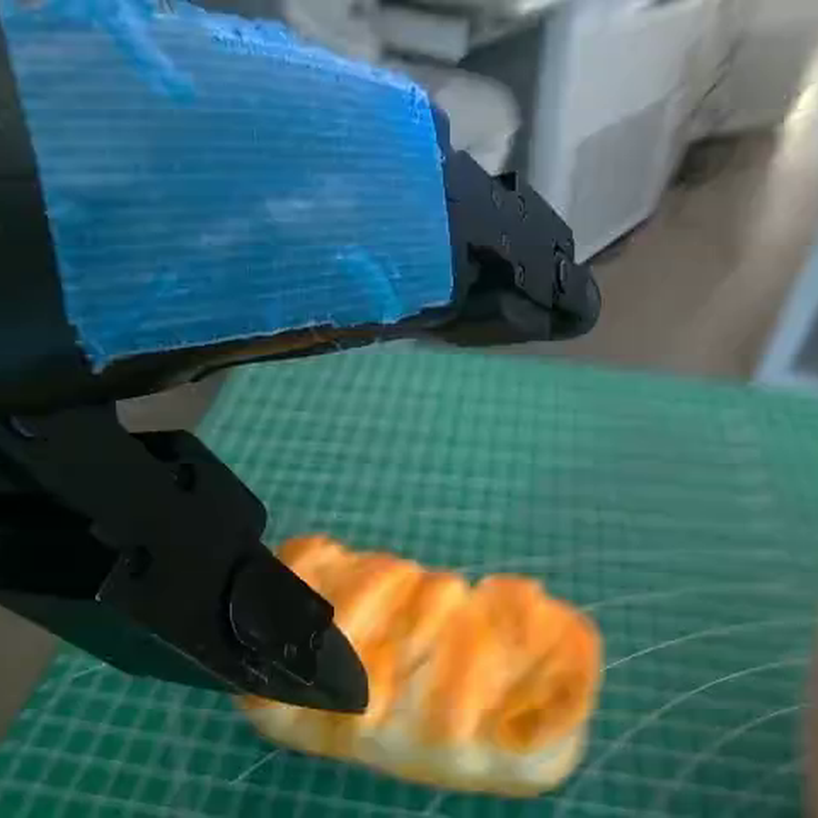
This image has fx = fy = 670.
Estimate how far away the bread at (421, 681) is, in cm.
20.0
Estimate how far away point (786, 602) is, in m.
0.27
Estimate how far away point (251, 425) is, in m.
0.34
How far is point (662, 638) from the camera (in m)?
0.26
